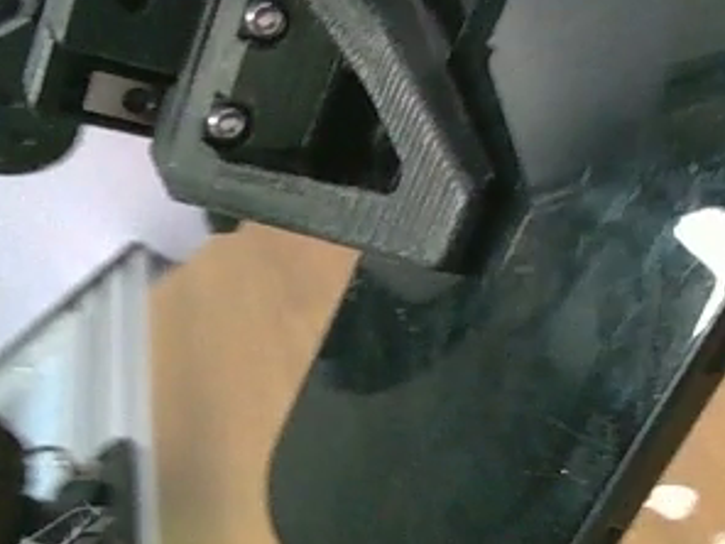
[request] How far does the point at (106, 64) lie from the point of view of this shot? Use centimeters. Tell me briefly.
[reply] The point at (106, 64) sits 19.3 cm from the camera.
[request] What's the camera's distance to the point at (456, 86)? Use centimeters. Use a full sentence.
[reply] The point at (456, 86) has a depth from the camera of 14.9 cm.
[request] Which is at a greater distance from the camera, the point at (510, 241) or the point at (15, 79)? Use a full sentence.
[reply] Of the two, the point at (510, 241) and the point at (15, 79), the farther is the point at (15, 79).
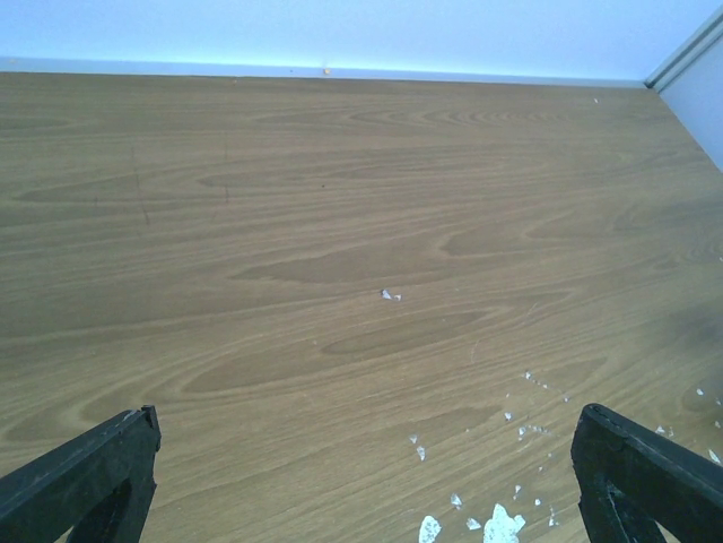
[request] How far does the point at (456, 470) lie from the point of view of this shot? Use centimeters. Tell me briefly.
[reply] The point at (456, 470) sits 31.9 cm from the camera.
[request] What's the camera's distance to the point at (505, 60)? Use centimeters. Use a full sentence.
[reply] The point at (505, 60) has a depth from the camera of 61.1 cm.
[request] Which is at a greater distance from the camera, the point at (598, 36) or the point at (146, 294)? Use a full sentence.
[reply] Of the two, the point at (598, 36) and the point at (146, 294), the farther is the point at (598, 36).
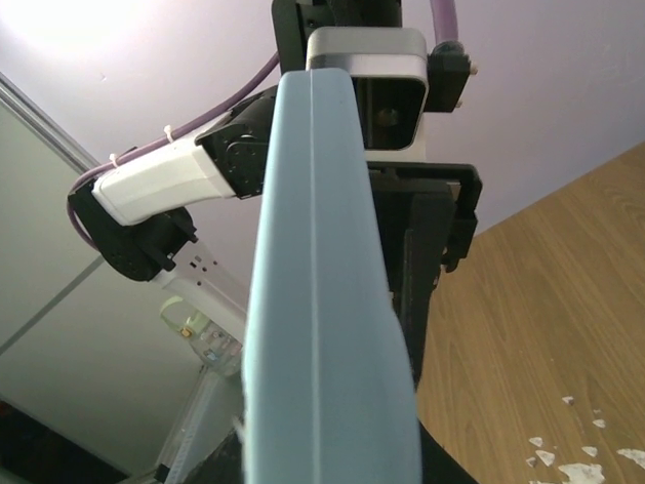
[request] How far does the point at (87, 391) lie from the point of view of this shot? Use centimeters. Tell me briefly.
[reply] The point at (87, 391) sits 114.8 cm from the camera.
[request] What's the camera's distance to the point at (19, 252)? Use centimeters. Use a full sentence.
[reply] The point at (19, 252) has a depth from the camera of 91.8 cm.
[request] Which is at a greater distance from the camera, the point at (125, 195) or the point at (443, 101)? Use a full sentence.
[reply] Of the two, the point at (125, 195) and the point at (443, 101), the farther is the point at (125, 195).
